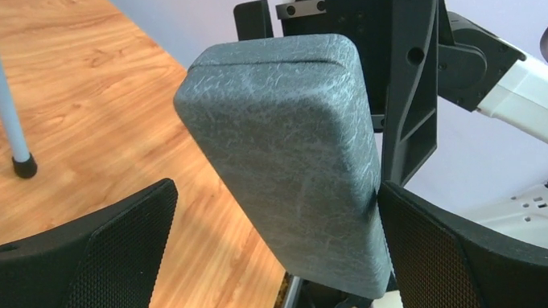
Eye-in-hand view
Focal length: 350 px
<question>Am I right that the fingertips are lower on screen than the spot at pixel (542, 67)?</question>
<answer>yes</answer>
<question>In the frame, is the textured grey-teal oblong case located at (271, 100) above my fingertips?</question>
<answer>yes</answer>
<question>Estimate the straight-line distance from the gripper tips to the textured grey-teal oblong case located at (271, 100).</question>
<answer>5.3 centimeters</answer>
